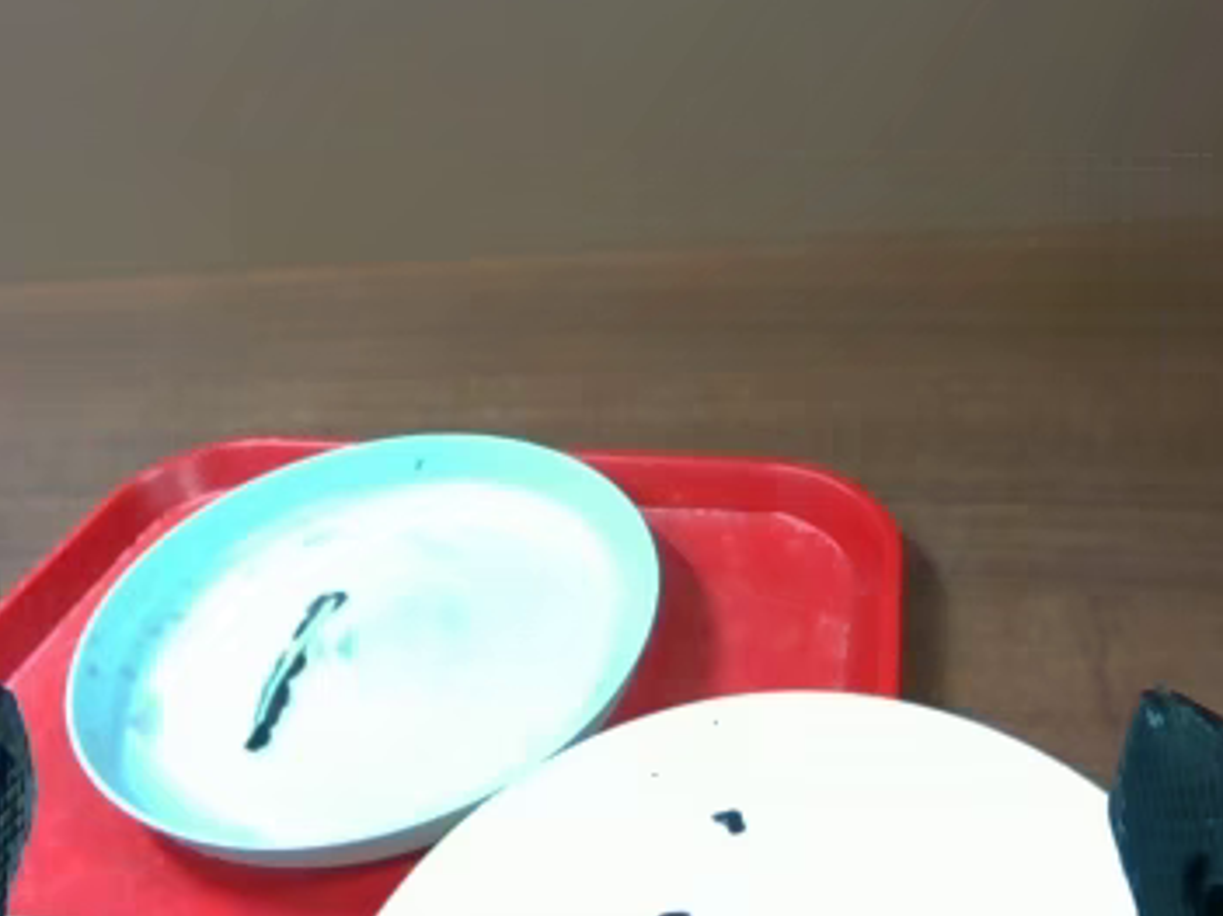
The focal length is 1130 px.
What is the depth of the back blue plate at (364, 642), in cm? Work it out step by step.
Actual size ≈ 18.6 cm
Opposite edges: (123, 811), (599, 476)
Size in pixels = √((599 − 123)² + (811 − 476)²) = 582 px
Depth = focal length × actual size ÷ size in pixels = 1130 × 18.6 ÷ 582 = 36.1 cm
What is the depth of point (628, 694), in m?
0.342
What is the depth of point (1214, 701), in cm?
31.1
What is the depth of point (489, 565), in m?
0.399
